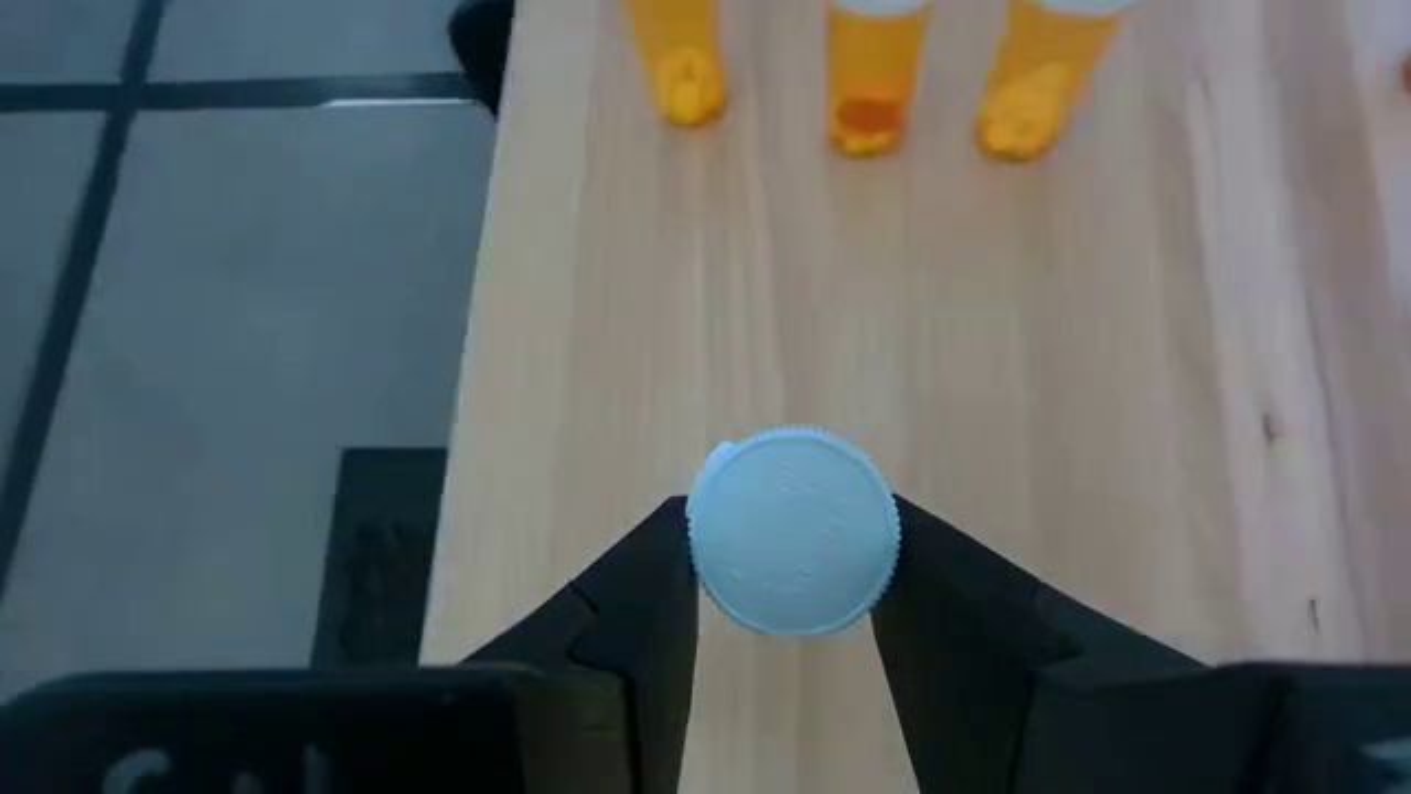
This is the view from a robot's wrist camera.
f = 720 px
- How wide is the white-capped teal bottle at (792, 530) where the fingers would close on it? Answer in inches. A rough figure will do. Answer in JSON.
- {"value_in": 1}
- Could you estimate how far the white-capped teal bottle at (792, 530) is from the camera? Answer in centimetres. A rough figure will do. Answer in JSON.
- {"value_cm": 9}
